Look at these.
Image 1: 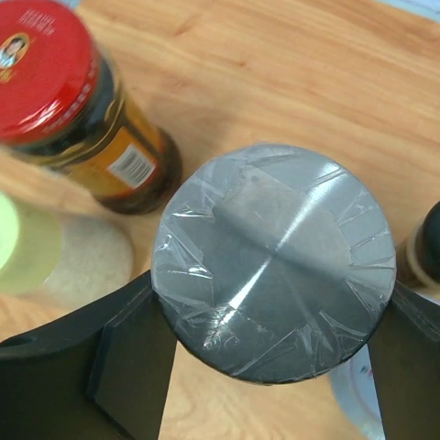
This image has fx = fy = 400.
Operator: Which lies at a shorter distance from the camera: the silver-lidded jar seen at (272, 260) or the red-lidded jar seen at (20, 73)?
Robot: silver-lidded jar
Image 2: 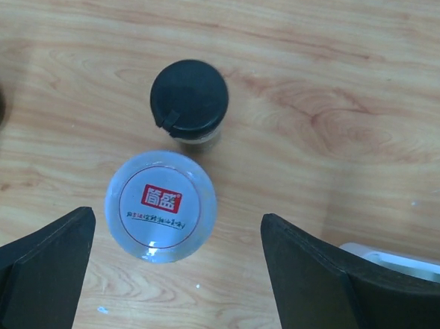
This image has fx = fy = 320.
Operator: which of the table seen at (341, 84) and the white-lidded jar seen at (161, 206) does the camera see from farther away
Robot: table
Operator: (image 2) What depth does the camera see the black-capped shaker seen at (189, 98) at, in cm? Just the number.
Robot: 16.4
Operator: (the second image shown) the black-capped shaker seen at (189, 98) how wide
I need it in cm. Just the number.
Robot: 4.0
